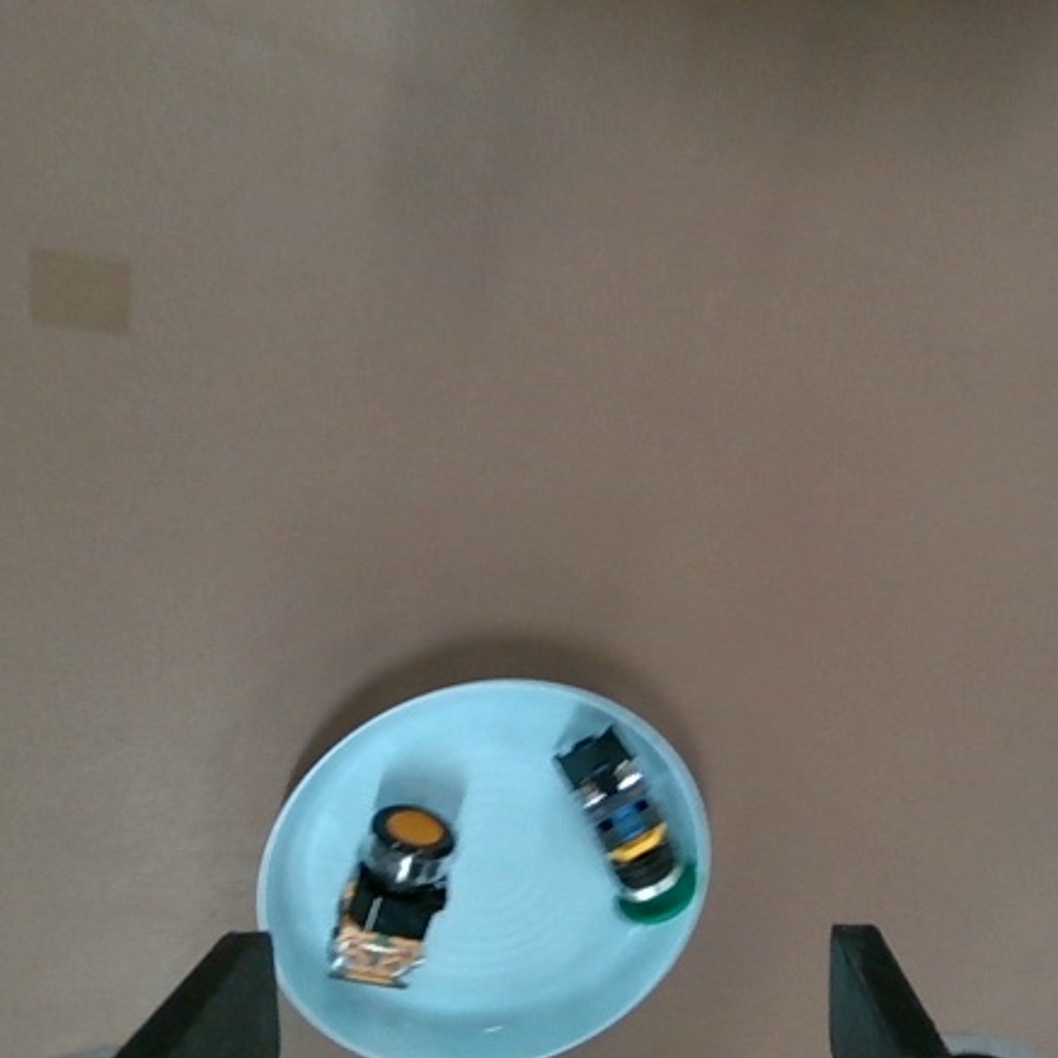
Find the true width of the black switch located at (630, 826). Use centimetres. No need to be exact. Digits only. 3
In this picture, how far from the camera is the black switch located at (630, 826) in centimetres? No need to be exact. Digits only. 38
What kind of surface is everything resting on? Everything rests on a plain, brownish surface with a small tan rectangular patch on it.
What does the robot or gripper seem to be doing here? It seems to be positioned over a plate, perhaps to pick up or place one of the small parts.
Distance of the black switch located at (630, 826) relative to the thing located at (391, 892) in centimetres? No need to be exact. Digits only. 10
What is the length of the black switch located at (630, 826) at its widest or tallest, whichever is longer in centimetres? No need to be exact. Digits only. 8
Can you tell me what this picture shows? A light blue plate holding two small push-button-like electrical parts, one with an orange top and one with a green end, sits on a plain brownish surface between two dark gripper fingers.
